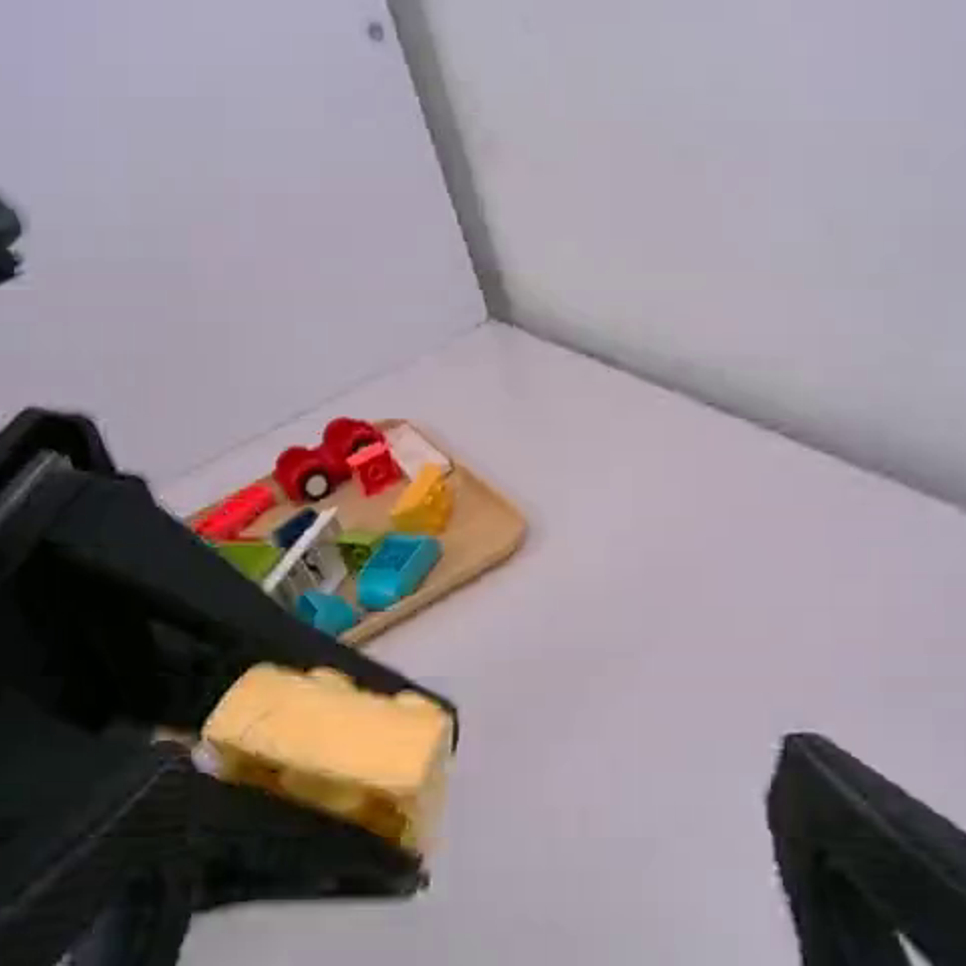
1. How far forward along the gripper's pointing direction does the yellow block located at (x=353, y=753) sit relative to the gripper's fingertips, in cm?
The yellow block located at (x=353, y=753): 1.8 centimeters.
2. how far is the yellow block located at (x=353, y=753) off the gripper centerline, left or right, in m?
0.020 meters to the left, roughly.
